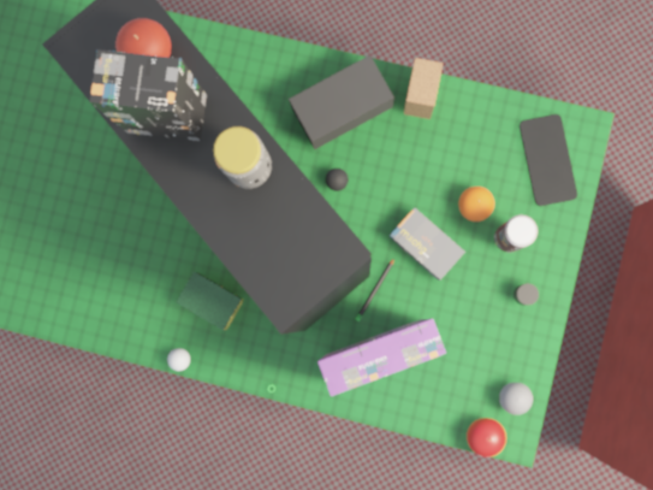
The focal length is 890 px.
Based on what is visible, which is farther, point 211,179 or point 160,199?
point 160,199

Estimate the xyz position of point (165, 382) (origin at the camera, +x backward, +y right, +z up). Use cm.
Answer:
(-247.1, -45.2, -38.4)

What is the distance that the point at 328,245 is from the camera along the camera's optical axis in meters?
1.150

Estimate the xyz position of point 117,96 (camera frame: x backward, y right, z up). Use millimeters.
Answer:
(-1007, -239, 169)

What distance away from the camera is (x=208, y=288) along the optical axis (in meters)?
1.589

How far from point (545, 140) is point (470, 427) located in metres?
0.534

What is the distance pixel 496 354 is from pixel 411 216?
291mm

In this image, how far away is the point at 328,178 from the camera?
159.7 cm

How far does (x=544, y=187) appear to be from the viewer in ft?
5.276

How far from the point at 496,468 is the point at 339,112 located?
1.271 meters

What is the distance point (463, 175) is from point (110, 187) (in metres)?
0.657

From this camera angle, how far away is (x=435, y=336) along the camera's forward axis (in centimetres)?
131.6

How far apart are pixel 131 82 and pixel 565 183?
891 mm

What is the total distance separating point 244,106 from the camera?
1171mm

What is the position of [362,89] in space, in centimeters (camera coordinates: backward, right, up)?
(-156.8, 6.4, 27.4)

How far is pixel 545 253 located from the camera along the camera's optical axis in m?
1.606

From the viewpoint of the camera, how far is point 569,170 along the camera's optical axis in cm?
160.9

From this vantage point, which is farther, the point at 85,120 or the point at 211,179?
the point at 85,120

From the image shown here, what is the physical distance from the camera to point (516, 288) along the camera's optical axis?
62.59 inches

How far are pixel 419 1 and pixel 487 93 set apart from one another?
99.1 centimetres
